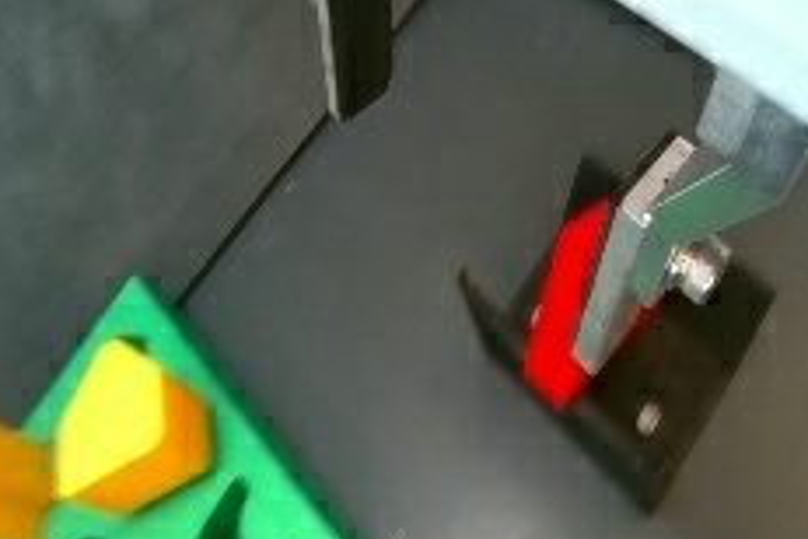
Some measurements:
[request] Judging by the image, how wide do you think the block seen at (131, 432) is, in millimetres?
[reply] 73 mm
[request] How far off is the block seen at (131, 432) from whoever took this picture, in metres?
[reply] 0.279 m
